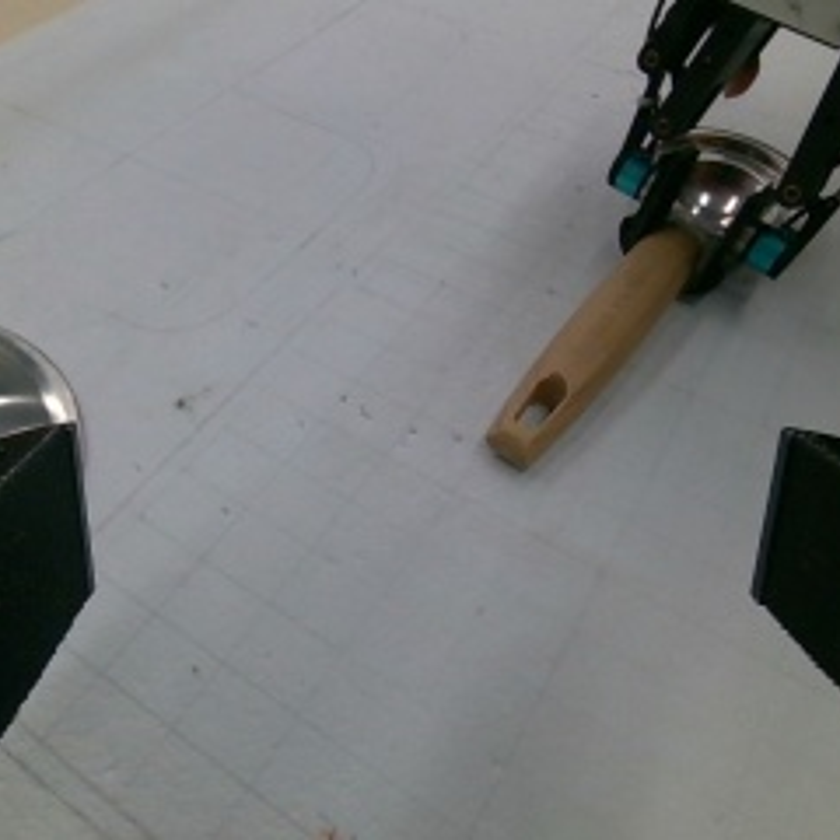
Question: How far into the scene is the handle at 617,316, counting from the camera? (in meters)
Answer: 0.249 m

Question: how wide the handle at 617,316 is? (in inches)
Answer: 0.8 in

